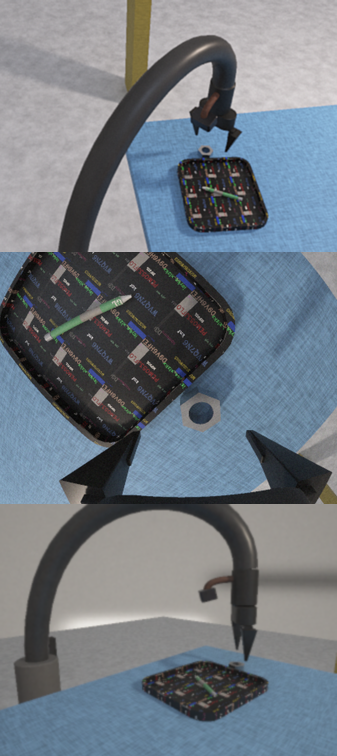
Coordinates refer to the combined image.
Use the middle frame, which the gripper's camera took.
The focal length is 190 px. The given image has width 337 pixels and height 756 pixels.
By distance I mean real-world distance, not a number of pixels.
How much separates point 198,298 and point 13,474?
38.0 cm

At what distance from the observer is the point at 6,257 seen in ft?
0.441

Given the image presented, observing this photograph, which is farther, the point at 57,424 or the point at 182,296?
the point at 57,424

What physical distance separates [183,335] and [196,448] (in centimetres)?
11.1

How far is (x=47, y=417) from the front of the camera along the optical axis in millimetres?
182

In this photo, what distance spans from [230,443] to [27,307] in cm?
24.9

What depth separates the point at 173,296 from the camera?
0.465ft

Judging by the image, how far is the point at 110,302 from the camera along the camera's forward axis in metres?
0.138

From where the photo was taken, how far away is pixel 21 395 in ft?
0.583

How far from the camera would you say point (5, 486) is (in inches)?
9.46

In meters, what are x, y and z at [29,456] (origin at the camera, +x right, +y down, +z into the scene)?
(-0.199, 0.109, 0.204)

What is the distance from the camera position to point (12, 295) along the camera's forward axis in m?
0.138

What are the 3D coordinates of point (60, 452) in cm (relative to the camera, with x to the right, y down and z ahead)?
(-13.2, 9.0, 19.5)

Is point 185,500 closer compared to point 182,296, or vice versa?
point 185,500

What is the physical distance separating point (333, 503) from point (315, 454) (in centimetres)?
53.1

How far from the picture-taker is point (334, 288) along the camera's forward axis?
742 millimetres
